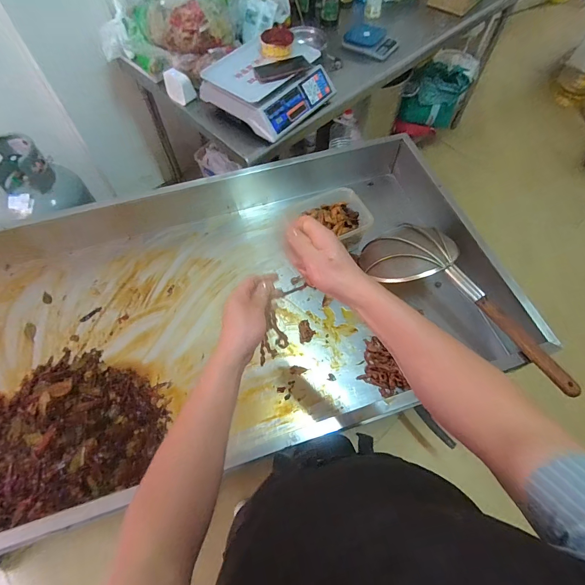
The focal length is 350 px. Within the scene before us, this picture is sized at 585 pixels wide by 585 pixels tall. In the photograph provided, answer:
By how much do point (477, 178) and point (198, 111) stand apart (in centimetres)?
156.8

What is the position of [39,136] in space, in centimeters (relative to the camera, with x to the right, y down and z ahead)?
(-85.4, -52.7, 117.0)

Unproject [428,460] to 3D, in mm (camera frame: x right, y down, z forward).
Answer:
(386, 479, 985)

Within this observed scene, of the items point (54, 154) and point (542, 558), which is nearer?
point (542, 558)

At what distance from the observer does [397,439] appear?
1004mm

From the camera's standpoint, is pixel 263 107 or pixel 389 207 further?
pixel 389 207

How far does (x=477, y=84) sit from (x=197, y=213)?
1.695 meters

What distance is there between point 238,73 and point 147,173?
75.1 cm

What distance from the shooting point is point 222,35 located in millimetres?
996

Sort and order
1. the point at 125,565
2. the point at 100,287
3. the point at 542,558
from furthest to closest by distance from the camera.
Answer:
the point at 100,287
the point at 125,565
the point at 542,558

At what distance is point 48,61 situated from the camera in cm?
106.7

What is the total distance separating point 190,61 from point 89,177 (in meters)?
0.627

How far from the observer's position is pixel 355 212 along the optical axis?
1016 mm

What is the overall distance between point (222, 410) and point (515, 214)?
6.584 ft

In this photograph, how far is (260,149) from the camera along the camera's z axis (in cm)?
99.7

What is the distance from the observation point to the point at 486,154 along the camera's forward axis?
1895 mm

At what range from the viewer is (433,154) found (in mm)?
1928

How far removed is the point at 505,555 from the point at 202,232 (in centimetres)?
99.9

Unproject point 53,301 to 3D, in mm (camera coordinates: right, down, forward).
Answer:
(-645, 23, 933)

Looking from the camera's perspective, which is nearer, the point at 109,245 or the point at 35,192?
the point at 109,245

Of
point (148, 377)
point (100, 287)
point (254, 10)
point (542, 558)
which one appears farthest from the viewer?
point (254, 10)

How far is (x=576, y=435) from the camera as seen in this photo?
4.675 feet

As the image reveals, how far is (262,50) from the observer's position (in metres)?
0.969
